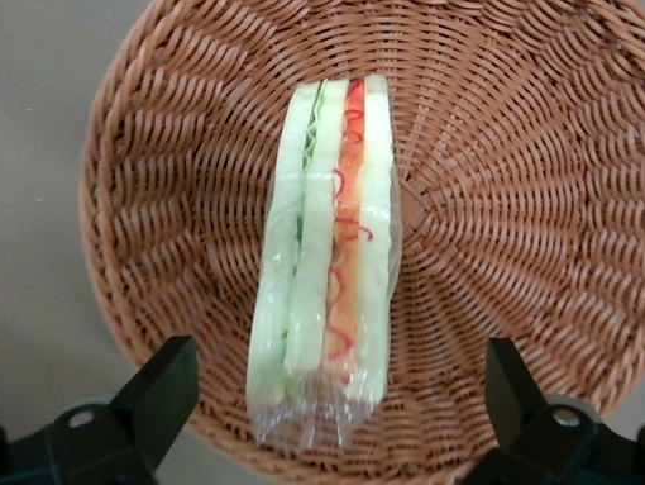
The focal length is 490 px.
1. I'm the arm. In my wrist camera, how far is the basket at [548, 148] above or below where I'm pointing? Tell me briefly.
Estimate: 5.5 centimetres up.
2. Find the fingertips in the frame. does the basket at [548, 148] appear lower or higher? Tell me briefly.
In the frame, the basket at [548, 148] appears higher than the fingertips.
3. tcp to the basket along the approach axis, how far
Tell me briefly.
11.4 centimetres ahead.
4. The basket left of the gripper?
No
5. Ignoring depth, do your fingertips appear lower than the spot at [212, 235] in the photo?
Yes.
